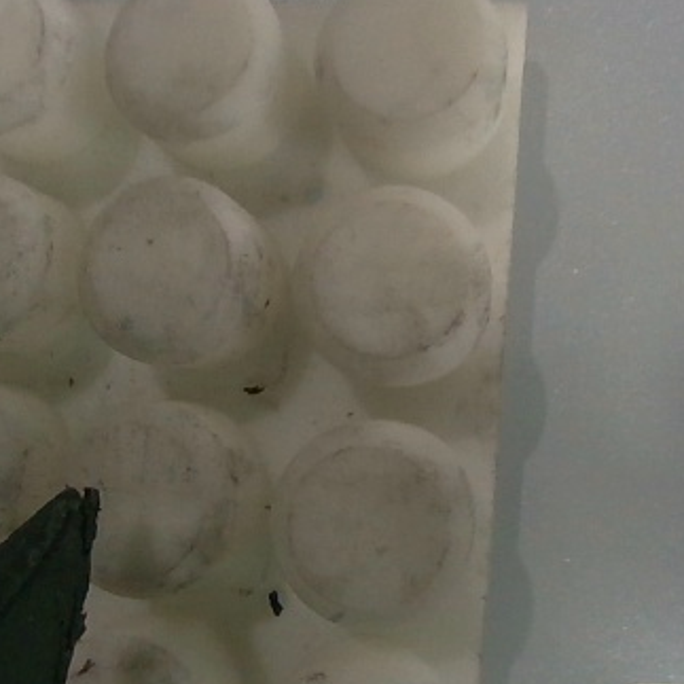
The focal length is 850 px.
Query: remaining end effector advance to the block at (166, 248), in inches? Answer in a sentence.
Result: The approach-axis offset between the TCP and the block at (166, 248) is 1.3 in.
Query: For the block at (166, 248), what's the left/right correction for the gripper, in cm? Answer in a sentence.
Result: Seen from the wrist camera, the block at (166, 248) is offset from the fingertips by 3.2 cm left.
